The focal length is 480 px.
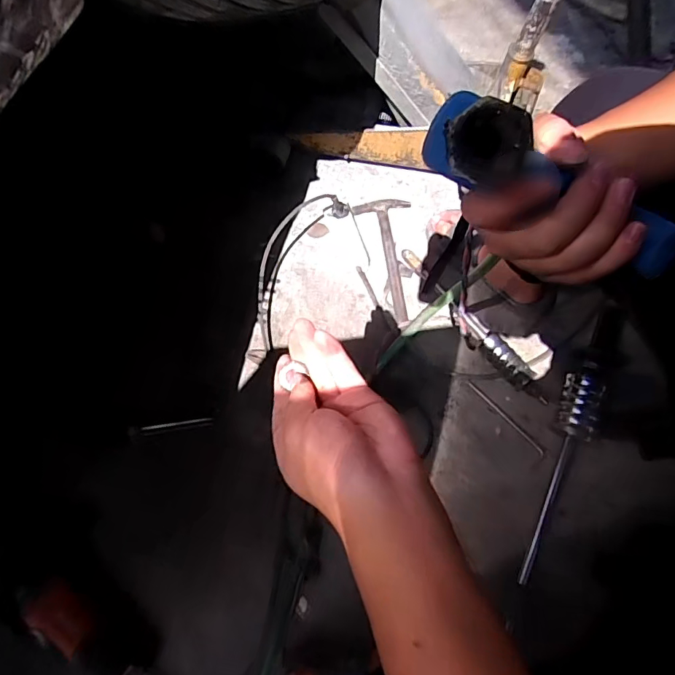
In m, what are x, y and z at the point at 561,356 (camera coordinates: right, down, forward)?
(0.391, 0.030, 0.814)

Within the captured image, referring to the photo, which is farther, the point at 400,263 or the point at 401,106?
the point at 400,263

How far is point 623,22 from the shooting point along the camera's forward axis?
102.1 cm

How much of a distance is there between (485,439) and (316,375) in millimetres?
547

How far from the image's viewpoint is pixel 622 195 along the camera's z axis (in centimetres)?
24.2

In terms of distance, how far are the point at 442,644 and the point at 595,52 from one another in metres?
1.251

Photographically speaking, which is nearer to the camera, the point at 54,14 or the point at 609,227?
the point at 609,227

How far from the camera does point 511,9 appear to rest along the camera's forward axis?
1093mm

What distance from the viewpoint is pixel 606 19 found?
3.384ft

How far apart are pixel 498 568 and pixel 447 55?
86.7cm

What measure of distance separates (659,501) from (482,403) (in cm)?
30.1

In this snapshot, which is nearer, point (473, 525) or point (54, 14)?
point (54, 14)

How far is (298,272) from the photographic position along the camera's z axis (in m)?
0.976

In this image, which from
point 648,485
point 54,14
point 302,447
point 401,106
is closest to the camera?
point 302,447

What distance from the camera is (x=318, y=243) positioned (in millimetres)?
986

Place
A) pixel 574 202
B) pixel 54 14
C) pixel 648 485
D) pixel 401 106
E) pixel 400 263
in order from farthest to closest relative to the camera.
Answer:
pixel 400 263, pixel 401 106, pixel 648 485, pixel 54 14, pixel 574 202

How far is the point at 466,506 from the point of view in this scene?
0.798 m

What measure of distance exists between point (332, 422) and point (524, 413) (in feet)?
2.010

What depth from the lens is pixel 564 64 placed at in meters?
1.018

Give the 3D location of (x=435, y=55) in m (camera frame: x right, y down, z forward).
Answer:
(0.174, -0.501, 0.788)

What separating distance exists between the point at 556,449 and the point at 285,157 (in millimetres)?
773

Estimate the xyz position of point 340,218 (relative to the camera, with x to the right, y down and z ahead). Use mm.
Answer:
(8, -251, 975)

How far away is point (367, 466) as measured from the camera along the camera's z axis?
0.290 metres
